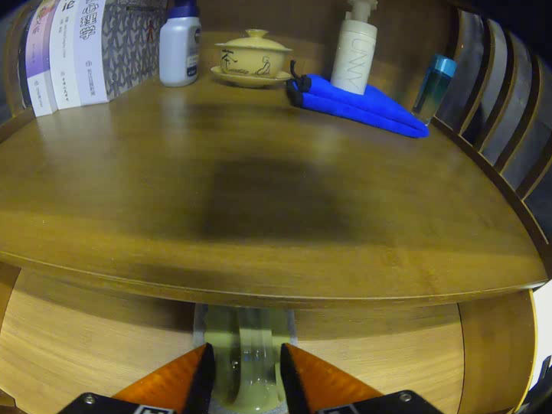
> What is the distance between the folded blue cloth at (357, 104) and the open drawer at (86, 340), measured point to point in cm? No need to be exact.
33 cm
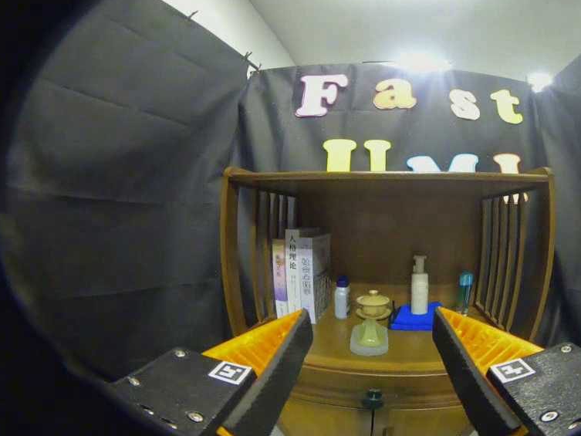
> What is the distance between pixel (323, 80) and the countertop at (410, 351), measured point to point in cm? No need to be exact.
147 cm
